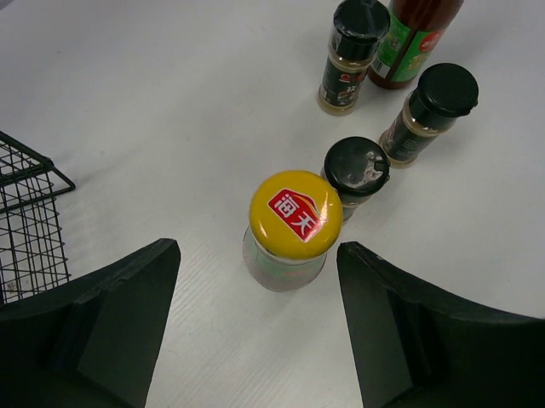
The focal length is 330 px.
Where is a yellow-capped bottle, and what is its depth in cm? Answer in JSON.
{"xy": [295, 208], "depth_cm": 11.3}
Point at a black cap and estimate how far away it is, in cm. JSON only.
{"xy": [360, 20], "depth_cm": 23.3}
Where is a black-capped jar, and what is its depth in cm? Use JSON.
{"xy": [445, 95], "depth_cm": 22.0}
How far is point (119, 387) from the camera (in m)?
0.092
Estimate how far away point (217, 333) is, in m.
0.281
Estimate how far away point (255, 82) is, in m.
0.340
